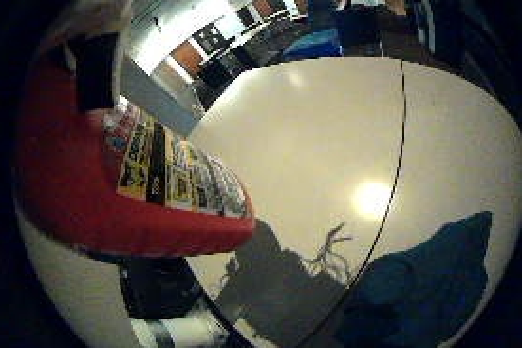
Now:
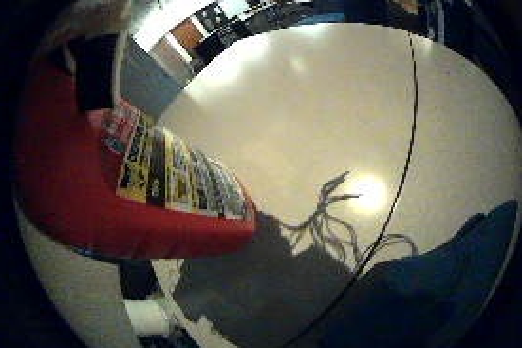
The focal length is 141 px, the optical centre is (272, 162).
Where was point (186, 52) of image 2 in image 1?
[188, 74]
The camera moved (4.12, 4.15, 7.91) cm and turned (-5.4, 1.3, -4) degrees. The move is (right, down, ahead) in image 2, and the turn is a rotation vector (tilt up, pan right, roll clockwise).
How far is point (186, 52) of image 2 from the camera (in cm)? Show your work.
Match in image 1: (188, 74)
Lens distortion: too large to triangulate
Depth ≈ 311.0 cm
